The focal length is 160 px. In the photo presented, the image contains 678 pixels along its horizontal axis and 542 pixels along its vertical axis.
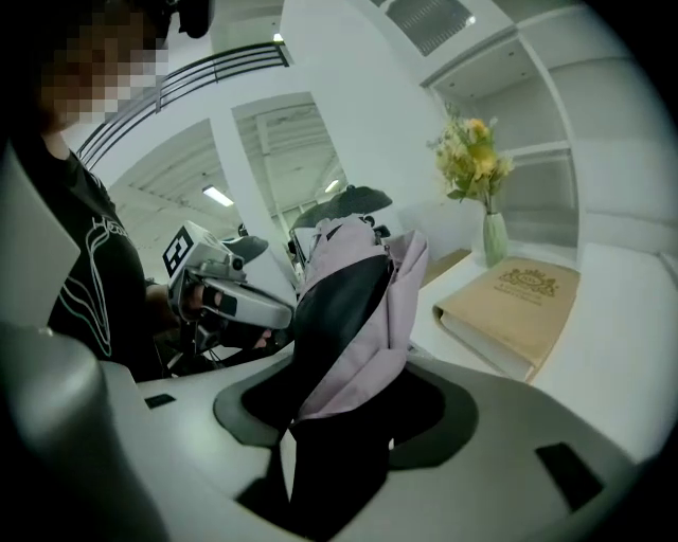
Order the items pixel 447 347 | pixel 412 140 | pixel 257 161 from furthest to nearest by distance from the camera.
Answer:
pixel 257 161, pixel 412 140, pixel 447 347

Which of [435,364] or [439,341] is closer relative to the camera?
[435,364]

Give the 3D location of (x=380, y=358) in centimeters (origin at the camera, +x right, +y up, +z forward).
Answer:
(2.1, -4.6, 7.7)

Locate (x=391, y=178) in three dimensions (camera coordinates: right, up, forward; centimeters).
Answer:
(31.6, 57.9, 87.9)

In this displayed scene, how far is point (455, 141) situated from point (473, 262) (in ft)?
1.017

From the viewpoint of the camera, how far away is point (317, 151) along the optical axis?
242.0cm

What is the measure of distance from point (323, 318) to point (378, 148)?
111.7 cm

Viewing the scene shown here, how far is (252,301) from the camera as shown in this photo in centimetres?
12.9

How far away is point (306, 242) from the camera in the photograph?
0.777m

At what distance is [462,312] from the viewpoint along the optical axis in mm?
182

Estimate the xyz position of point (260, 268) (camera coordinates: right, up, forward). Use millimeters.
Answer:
(-340, 15, 635)

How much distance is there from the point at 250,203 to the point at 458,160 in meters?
1.323

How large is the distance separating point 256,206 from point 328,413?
4.511 ft

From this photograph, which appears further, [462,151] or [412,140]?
[412,140]

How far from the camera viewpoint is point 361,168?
3.512 ft

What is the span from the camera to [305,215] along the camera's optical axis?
764 mm

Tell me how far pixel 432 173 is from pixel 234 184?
1354 millimetres

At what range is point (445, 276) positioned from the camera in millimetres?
360

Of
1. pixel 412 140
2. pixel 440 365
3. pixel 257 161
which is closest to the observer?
pixel 440 365

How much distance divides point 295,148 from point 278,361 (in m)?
2.946

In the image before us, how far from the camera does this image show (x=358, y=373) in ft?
0.246

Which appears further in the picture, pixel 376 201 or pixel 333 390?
pixel 376 201

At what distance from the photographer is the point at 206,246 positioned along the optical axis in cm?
13.8
